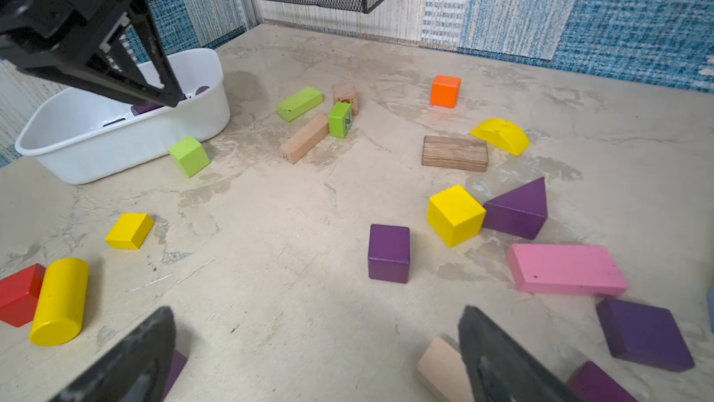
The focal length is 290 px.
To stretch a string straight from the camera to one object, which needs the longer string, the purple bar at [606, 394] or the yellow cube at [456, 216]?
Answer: The yellow cube
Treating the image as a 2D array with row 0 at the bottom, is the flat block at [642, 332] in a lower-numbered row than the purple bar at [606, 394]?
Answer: No
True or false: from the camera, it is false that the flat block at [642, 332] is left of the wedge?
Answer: True
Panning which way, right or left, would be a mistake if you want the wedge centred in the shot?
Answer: Left
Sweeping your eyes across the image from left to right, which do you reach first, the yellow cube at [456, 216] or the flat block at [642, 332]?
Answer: The yellow cube
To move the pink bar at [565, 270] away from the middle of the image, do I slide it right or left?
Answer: Right
